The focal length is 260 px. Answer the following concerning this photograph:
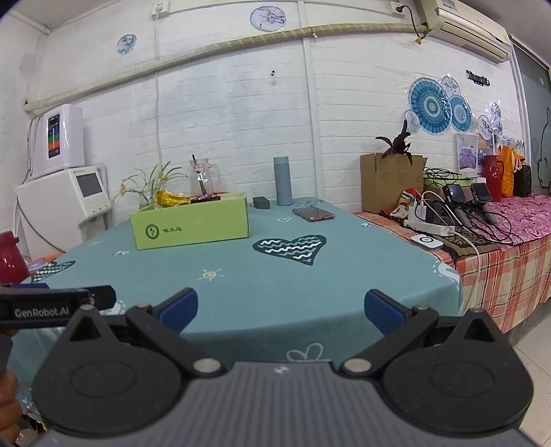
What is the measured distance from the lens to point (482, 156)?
1212 mm

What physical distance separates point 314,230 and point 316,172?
57.7 cm

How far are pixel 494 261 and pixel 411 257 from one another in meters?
0.465

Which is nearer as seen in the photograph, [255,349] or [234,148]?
[255,349]

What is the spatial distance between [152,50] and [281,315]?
4.130ft

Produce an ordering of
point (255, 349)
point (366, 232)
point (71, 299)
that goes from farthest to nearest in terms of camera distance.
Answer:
point (366, 232), point (255, 349), point (71, 299)

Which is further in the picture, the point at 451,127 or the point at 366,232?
the point at 451,127

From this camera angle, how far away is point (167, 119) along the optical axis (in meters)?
0.965

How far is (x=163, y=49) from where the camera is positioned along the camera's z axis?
0.870 metres

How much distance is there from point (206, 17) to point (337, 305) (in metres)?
1.304

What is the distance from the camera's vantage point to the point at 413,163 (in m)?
0.990

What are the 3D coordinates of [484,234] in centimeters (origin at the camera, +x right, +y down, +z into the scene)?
(66.5, 1.7, 66.1)

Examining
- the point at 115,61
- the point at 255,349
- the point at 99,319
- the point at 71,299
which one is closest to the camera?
the point at 99,319

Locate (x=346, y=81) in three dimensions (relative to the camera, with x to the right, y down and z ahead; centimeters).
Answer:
(28.7, -68.8, 102.6)

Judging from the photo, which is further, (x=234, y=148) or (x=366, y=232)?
(x=234, y=148)

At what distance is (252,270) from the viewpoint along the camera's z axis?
1.327ft

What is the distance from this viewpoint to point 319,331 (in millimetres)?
265

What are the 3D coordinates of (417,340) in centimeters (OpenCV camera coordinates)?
(4.2, 3.5, 6.7)

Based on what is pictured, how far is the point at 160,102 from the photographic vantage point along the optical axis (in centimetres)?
94.0

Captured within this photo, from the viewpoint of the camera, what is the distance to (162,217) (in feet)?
1.769

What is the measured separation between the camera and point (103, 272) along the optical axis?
421mm

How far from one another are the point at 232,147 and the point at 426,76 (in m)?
1.113

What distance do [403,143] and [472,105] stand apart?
31.35 inches
